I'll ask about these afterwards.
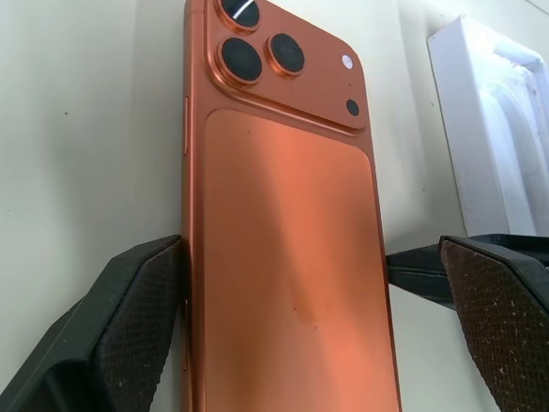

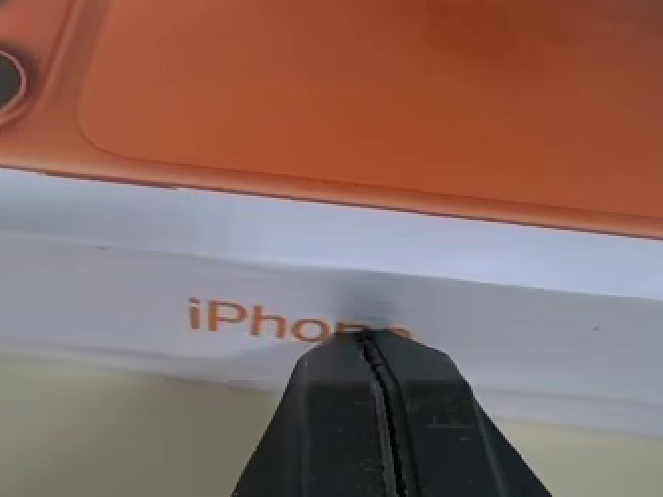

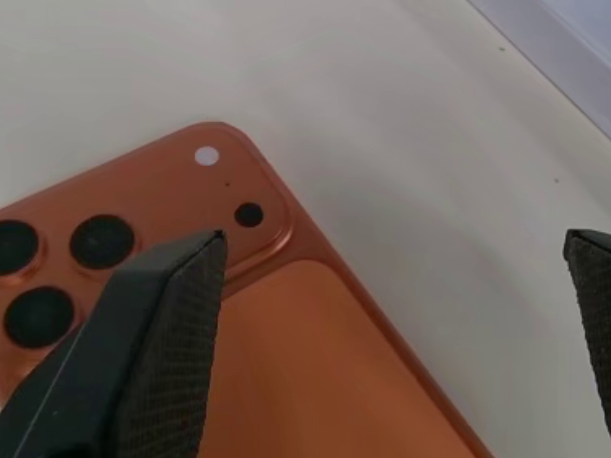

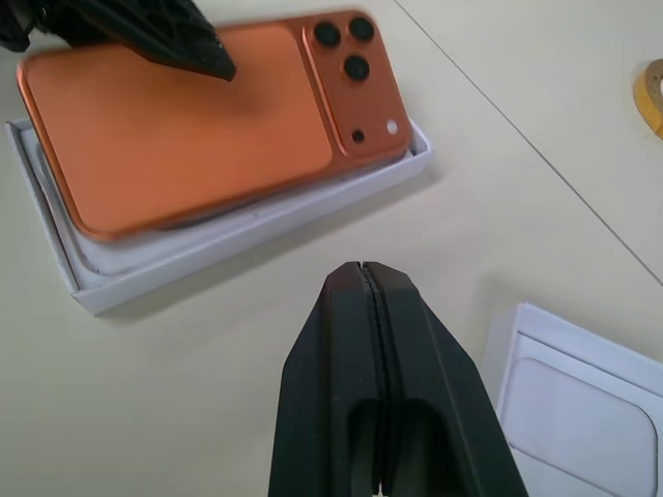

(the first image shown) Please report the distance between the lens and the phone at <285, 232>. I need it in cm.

approximately 10.5 centimetres

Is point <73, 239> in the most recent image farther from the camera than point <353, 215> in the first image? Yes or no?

yes

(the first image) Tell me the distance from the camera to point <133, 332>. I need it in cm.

approximately 6.6 centimetres

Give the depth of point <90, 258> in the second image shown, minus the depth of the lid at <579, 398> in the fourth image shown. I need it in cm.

-9.4 centimetres

